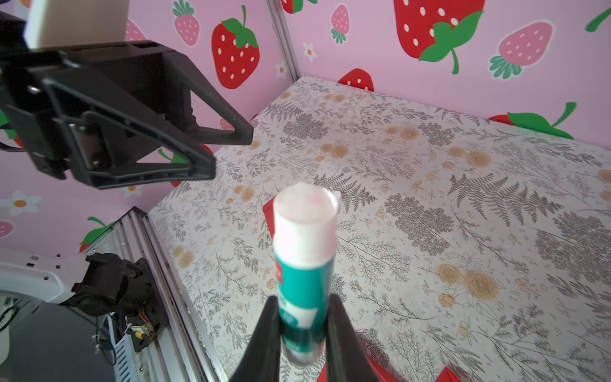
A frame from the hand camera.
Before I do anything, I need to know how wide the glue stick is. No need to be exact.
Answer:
around 2 cm
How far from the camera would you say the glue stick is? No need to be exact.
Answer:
around 7 cm
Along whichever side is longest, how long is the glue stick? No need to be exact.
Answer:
around 7 cm
